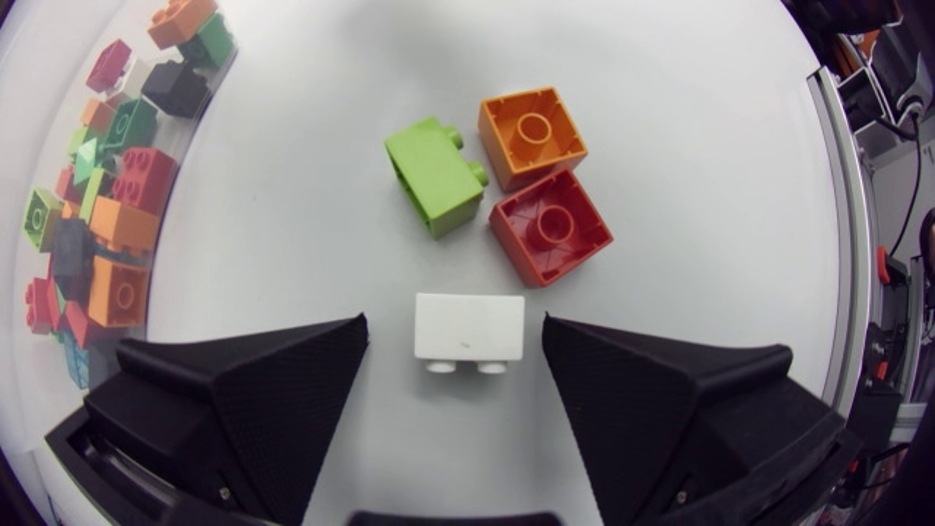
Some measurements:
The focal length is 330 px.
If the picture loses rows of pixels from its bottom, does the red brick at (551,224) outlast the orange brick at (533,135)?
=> no
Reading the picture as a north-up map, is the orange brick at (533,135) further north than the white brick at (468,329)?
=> yes
